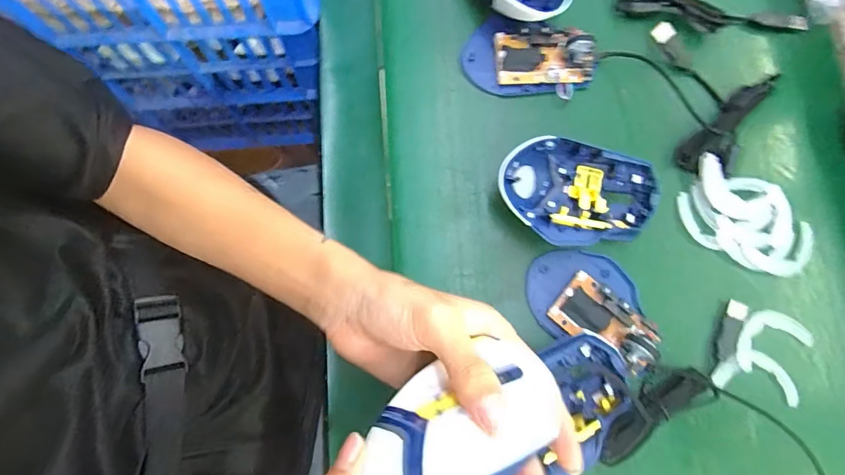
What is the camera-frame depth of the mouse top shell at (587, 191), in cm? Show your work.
Opposite edges: (498, 170), (652, 215)
True span parallel to the image plane ≈ 12.1 cm
Apparent span = √((652 - 498)² + (215 - 170)²) = 160 px
Focal length ≈ 460 px
Depth = focal length · true span / apparent span = 460 · 12.1 / 160 = 34.8 cm
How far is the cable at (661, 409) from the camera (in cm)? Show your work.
Opposite edges: (599, 461), (712, 382)
True span parallel to the image plane ≈ 9.8 cm
Apparent span = √((712 - 599)² + (461 - 382)²) = 138 px
Depth = focal length · true span / apparent span = 460 · 9.8 / 138 = 32.7 cm
